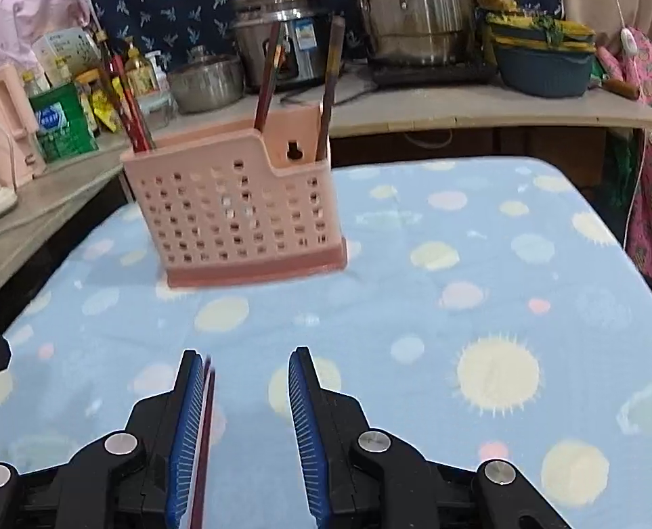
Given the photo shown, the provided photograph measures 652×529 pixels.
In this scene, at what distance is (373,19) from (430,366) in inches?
30.25

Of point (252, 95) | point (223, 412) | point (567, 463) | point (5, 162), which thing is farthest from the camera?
point (252, 95)

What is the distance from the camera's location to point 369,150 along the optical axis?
2.348 ft

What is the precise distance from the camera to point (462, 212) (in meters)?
0.452

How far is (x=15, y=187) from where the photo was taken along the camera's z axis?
0.610m

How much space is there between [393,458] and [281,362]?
0.801 feet

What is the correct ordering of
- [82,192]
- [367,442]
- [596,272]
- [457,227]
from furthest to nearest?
[82,192]
[457,227]
[596,272]
[367,442]

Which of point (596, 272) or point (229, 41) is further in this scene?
point (229, 41)

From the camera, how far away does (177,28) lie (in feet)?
3.641

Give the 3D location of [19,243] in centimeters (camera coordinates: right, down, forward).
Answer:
(-38.6, -2.6, 43.2)

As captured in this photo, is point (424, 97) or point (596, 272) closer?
point (596, 272)

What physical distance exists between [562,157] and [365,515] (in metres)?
0.890

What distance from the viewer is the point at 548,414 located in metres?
0.235

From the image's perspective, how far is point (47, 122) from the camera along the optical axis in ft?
2.281

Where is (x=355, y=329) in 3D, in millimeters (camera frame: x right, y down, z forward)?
(24, 51, 330)

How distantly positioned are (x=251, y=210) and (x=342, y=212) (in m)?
0.151

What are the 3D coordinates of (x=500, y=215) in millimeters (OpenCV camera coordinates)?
(194, -52, 434)

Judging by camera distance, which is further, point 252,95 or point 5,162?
point 252,95

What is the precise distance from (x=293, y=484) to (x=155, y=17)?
1.349 meters

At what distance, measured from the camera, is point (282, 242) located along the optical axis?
0.381 m

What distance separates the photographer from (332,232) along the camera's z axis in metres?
0.383

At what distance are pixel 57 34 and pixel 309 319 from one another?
1.202 metres

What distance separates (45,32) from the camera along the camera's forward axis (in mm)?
894
